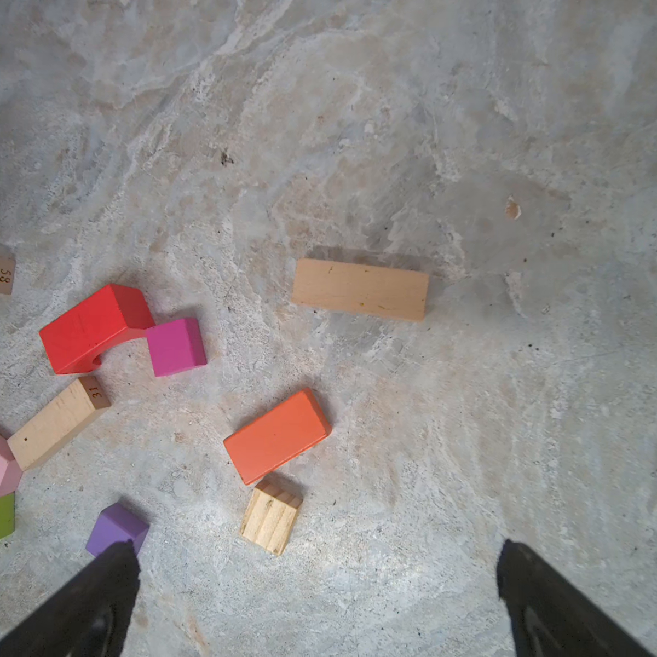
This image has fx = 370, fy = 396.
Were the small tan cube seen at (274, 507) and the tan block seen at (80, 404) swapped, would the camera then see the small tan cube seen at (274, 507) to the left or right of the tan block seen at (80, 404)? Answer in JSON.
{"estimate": "left"}

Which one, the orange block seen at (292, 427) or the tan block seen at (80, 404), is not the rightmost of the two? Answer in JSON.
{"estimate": "the tan block"}

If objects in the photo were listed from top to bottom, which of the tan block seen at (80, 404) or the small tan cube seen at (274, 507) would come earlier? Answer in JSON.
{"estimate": "the tan block"}

